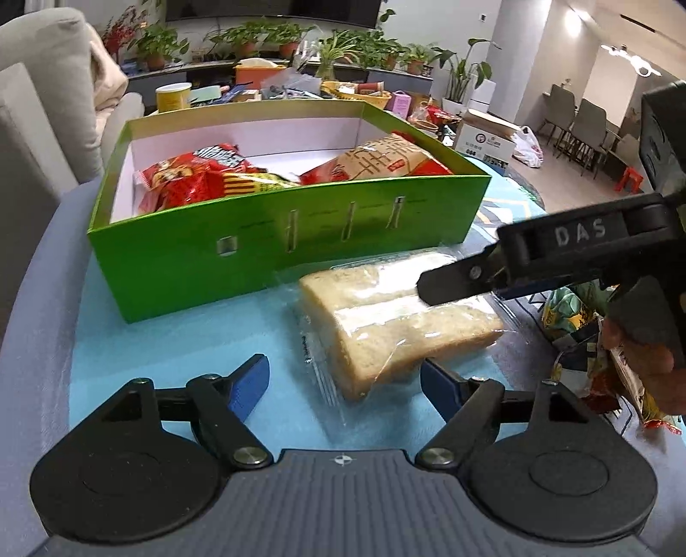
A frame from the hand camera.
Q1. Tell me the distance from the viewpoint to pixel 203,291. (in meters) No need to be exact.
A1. Maybe 0.18 meters.

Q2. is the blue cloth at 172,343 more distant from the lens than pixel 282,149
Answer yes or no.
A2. no

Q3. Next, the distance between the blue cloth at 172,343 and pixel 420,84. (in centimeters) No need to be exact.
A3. About 286 centimeters apart.

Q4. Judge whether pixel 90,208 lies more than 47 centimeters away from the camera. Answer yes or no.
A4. no

